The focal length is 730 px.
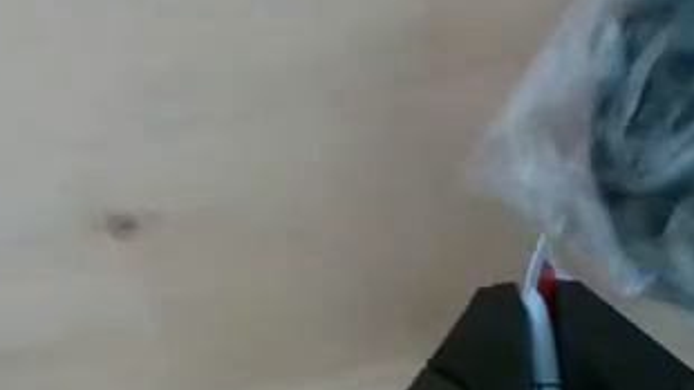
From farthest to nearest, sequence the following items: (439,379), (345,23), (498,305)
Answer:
1. (345,23)
2. (498,305)
3. (439,379)

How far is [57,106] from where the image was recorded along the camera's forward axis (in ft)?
0.410

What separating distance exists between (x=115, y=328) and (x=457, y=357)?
0.232ft

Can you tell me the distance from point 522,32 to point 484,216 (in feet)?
0.102

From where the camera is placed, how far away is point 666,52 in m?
0.109

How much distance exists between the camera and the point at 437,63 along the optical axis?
11.8cm

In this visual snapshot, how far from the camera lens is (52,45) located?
124 mm

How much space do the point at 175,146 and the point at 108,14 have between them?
2.3 cm

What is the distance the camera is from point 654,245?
0.372 ft

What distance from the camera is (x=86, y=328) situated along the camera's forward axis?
0.130 m

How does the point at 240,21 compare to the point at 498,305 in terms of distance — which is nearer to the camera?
the point at 498,305

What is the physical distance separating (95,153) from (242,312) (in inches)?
1.38

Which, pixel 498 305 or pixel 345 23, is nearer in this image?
pixel 498 305

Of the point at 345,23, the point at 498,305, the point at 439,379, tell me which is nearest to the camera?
the point at 439,379

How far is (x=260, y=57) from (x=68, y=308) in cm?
5.2

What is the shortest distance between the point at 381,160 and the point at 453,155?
1.2cm

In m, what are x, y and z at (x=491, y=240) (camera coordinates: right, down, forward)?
(0.025, 0.008, 0.121)

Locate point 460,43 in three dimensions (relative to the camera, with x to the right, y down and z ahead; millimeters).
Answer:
(19, -25, 117)

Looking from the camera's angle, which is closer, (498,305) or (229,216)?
(498,305)

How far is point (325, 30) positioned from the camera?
0.391ft

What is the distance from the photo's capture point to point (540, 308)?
93mm

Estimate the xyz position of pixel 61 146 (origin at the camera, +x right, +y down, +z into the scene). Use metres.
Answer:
(-0.045, -0.008, 0.126)

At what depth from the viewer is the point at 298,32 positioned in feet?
0.393
